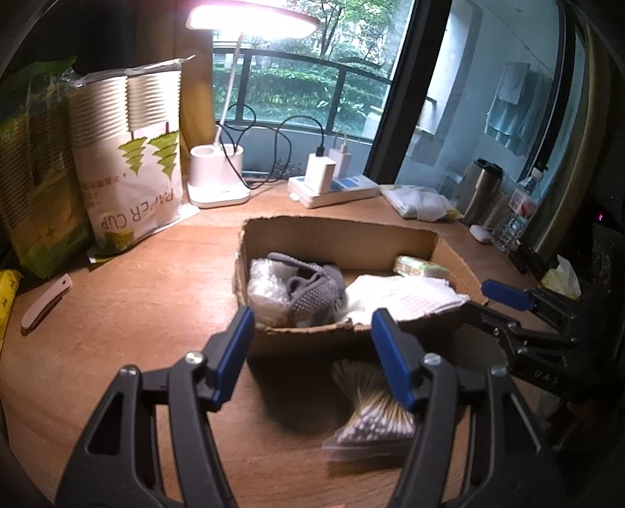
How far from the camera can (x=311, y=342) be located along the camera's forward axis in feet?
0.569

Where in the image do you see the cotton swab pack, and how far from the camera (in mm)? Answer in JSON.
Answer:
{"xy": [369, 414], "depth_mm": 145}

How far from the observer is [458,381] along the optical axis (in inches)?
2.37

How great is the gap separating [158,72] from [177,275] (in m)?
0.237

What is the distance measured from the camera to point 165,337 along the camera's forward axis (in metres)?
0.183

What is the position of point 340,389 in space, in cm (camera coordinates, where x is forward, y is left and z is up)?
(18.8, -2.7, -12.2)

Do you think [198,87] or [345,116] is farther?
[345,116]

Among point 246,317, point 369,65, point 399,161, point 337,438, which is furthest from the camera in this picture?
point 399,161

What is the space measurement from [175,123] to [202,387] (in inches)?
11.39

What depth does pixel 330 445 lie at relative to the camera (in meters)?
0.134

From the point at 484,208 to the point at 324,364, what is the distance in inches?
21.85

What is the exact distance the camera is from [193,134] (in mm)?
348

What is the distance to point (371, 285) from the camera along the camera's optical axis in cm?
25.6

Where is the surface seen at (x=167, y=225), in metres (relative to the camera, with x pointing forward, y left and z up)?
(0.294, 0.201, 0.037)

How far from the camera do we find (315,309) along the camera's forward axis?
204mm

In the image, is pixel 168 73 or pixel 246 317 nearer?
pixel 246 317

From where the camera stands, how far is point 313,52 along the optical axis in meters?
0.411

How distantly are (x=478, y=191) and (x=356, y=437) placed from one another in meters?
0.566
